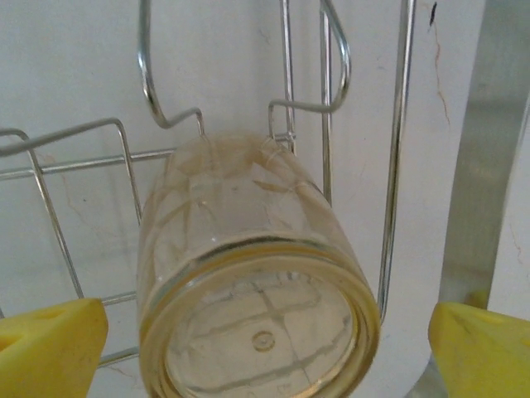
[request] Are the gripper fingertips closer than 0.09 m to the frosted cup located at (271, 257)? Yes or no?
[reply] yes
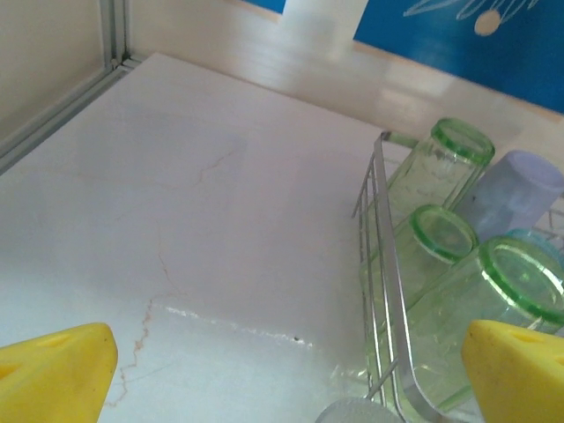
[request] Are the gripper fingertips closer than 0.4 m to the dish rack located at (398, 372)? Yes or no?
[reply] yes
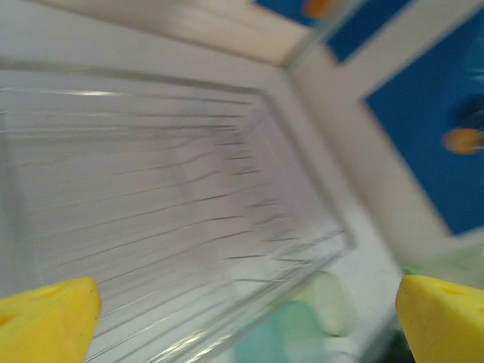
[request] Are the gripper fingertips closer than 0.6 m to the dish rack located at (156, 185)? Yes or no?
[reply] yes
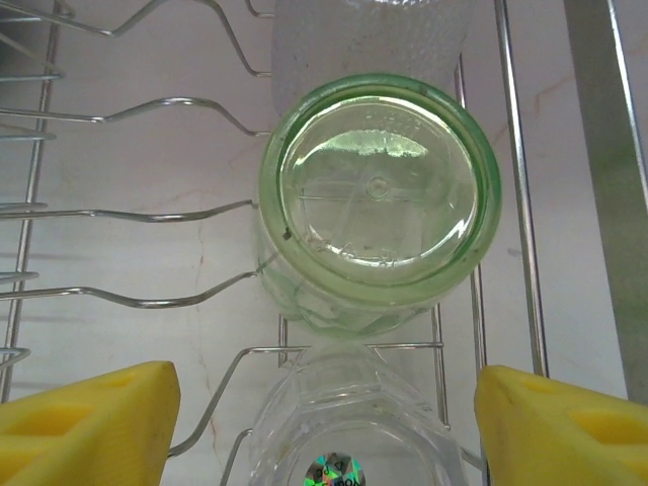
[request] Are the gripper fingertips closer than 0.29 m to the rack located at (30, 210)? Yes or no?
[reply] yes
